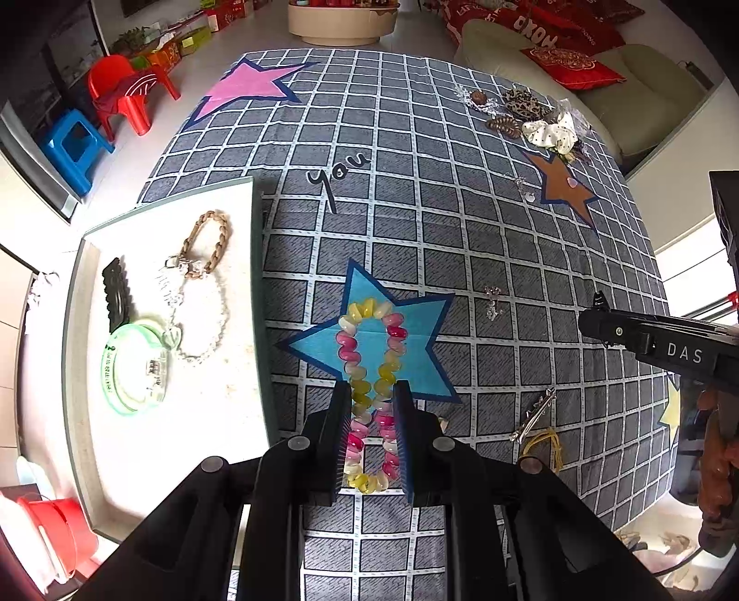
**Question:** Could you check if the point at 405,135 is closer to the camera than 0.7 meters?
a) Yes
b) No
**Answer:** a

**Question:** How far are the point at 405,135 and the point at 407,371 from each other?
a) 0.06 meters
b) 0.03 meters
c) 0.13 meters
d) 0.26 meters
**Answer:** d

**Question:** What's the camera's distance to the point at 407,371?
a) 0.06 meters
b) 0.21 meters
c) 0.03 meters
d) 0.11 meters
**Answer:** b

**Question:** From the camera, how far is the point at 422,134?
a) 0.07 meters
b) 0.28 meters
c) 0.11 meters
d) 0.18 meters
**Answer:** b

